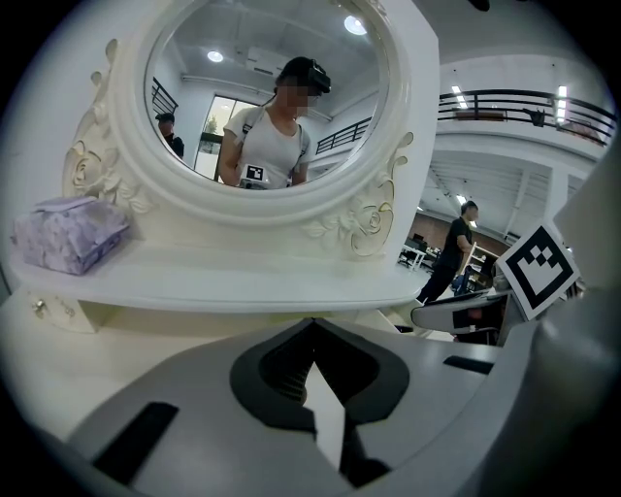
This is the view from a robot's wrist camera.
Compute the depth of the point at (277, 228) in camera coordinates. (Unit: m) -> Roughly 0.223 m.
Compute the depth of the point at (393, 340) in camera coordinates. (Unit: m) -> Roughly 0.070 m.
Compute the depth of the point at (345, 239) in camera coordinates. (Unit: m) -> Roughly 0.285 m.
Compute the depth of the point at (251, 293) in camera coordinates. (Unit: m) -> Roughly 0.139 m.
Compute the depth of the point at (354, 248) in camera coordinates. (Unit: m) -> Roughly 0.299 m.
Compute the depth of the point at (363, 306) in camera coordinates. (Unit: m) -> Roughly 0.183 m.
